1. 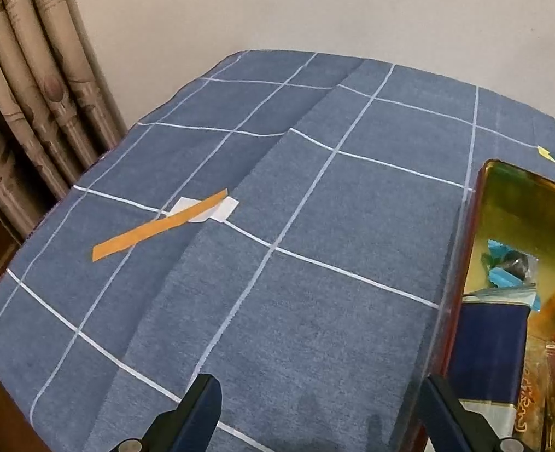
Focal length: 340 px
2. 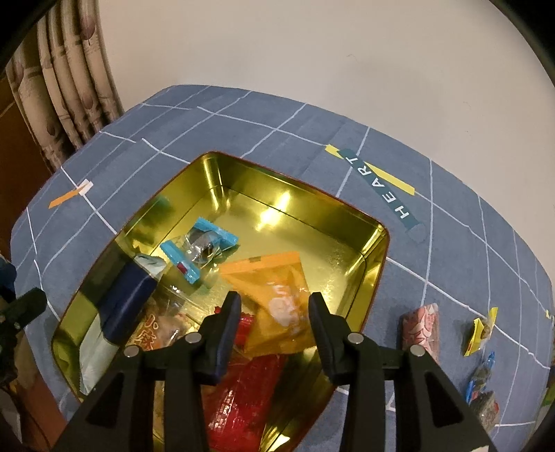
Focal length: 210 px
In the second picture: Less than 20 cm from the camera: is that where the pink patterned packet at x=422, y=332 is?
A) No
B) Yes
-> B
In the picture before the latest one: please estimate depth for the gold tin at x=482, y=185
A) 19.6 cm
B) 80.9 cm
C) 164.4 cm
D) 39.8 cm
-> A
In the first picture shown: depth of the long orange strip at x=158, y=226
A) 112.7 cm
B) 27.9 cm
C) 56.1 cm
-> B
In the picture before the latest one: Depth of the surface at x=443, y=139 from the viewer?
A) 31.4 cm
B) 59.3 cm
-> A
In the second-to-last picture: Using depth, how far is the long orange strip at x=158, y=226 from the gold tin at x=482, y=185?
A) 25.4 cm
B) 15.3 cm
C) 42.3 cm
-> A
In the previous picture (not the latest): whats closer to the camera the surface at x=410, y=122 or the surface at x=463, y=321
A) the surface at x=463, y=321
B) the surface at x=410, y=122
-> A
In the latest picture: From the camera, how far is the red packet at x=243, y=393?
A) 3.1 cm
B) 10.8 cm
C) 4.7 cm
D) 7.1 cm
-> B
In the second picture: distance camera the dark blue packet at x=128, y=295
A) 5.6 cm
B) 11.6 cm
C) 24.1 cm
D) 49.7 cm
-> B
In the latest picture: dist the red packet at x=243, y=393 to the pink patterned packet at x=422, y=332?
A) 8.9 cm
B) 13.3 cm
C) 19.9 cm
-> B
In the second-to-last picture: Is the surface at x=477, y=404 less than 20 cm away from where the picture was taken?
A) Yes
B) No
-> A
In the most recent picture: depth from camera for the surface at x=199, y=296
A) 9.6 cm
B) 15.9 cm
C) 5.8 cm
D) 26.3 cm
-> B
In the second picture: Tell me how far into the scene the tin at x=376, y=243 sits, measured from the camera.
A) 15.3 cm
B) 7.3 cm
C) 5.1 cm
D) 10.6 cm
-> A
